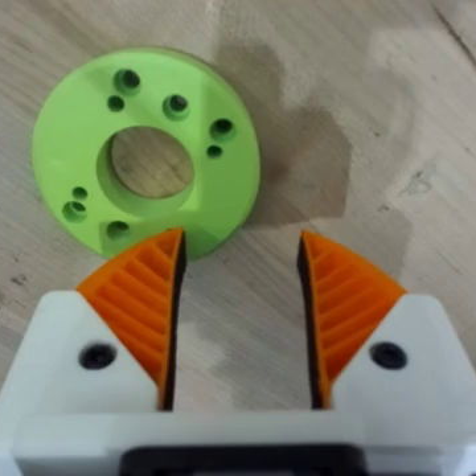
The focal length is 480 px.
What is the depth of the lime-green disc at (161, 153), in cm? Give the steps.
True size ≈ 8.6 cm
Opposite edges: (33, 153), (258, 153)
Apparent size = 258 - 33 = 225 px
Depth = focal length · true size / apparent size = 480 · 8.6 / 225 = 18.3 cm
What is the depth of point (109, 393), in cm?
10.9
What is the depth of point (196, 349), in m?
0.26
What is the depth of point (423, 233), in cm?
22.3
